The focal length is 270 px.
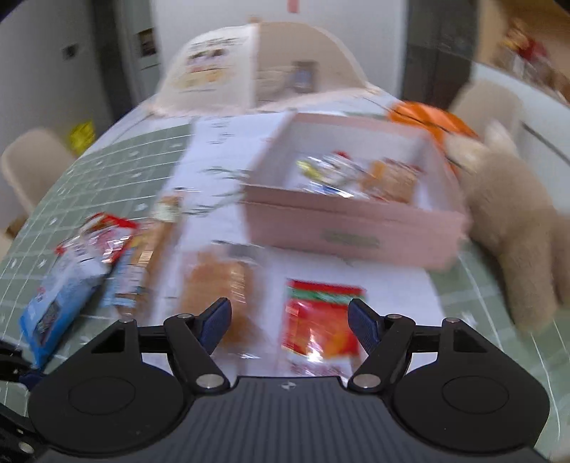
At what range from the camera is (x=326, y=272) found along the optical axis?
0.233 metres

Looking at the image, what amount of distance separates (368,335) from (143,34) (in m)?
4.489

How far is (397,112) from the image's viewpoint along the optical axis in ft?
1.244

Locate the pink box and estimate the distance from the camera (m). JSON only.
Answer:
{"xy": [356, 228], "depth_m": 0.216}

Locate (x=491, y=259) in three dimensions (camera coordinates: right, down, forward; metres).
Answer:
(0.222, 0.021, 0.228)

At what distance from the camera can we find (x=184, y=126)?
0.471 m

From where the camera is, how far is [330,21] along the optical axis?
4.551 ft

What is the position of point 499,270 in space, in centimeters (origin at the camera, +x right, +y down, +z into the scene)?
(22.6, 3.2, 21.7)

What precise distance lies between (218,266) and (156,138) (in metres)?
0.416

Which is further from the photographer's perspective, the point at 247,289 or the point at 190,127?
the point at 190,127

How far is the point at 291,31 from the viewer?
0.591 m

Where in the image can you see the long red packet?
(320, 320)

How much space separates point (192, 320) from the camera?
0.093 m

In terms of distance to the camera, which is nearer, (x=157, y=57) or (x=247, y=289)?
(x=247, y=289)

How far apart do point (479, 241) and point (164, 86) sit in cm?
81.1

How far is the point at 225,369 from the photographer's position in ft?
0.568

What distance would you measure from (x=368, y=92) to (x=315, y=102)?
0.685 ft

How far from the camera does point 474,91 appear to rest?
804mm

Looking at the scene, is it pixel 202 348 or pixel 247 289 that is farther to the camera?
pixel 247 289
